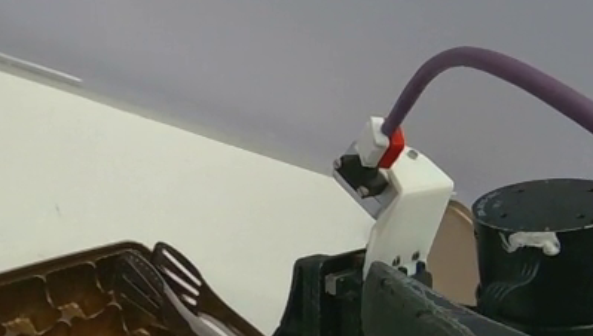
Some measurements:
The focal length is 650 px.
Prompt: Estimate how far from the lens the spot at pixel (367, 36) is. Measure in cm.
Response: 74.7 centimetres

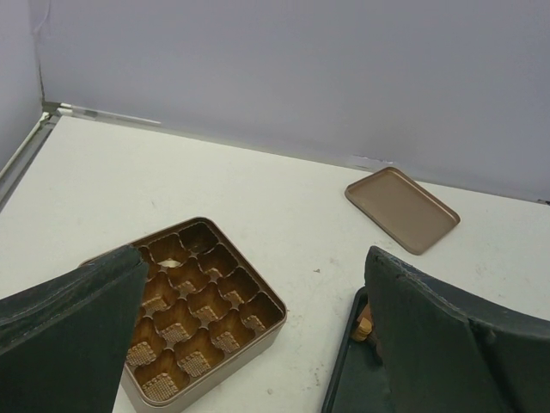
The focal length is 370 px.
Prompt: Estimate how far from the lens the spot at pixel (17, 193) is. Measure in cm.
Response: 51.5 centimetres

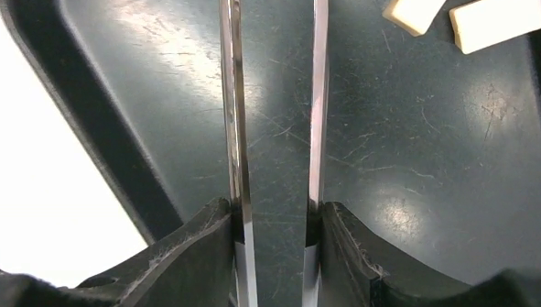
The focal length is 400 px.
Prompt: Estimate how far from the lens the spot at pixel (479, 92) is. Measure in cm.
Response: 20.3 centimetres

